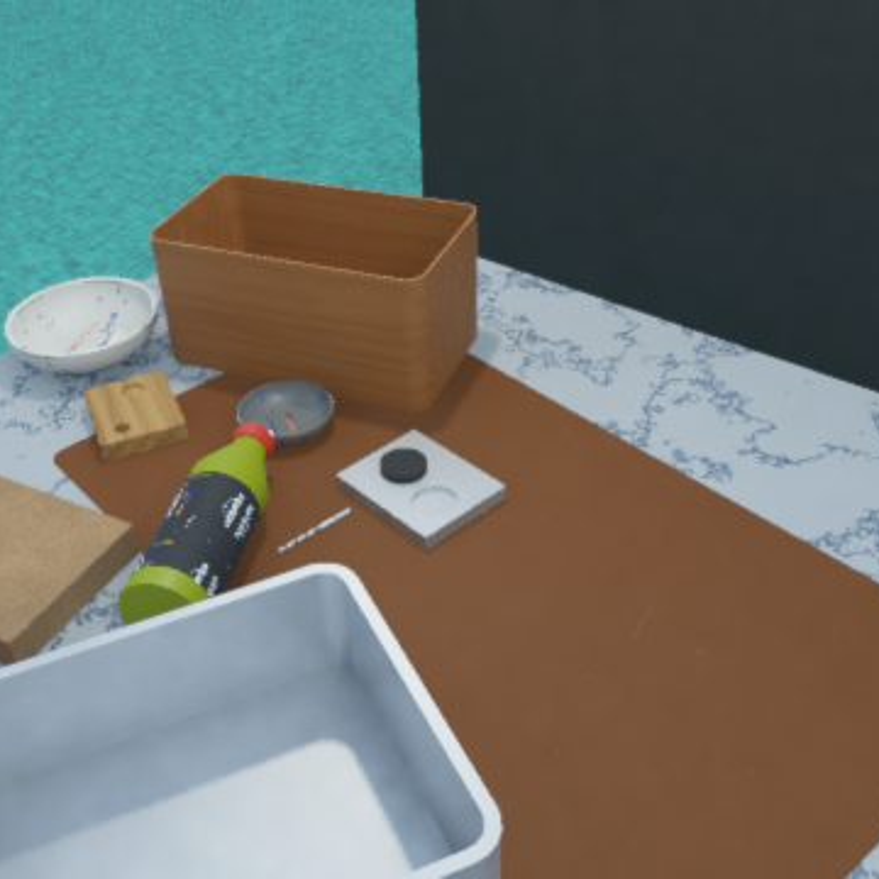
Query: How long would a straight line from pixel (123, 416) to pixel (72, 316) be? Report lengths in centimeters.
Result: 17.8
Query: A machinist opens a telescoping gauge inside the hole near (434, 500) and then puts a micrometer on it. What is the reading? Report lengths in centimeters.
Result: 3.2
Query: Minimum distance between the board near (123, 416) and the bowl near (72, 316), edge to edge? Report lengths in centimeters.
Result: 2.2
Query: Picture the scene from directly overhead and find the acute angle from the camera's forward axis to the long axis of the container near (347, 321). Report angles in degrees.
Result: 67
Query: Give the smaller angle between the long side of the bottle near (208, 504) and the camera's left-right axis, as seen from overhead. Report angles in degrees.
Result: 79
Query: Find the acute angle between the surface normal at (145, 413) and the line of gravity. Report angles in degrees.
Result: 0
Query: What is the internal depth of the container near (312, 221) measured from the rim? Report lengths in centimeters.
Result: 11.3
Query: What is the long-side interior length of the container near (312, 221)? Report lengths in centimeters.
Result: 23.2
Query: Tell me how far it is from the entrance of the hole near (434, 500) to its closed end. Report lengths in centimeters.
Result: 0.4
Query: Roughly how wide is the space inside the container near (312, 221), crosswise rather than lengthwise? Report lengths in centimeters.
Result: 12.6
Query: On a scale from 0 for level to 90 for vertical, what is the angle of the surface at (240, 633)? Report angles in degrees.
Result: 90
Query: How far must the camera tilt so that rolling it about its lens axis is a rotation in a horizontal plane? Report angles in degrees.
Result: 53
